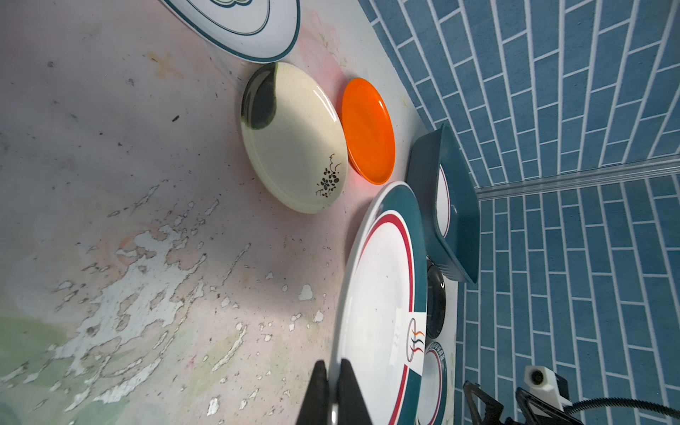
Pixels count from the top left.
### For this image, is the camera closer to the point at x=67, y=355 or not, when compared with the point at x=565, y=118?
Yes.

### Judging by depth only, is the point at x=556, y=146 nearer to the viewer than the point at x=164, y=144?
No.

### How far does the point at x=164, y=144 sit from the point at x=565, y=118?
Just about 0.784 meters.

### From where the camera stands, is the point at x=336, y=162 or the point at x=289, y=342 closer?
The point at x=289, y=342 is nearer.

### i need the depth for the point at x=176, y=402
0.178 meters.

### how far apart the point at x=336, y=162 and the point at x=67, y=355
Roughly 0.288 meters.

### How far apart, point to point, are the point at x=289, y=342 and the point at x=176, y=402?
Estimated: 0.106 meters.

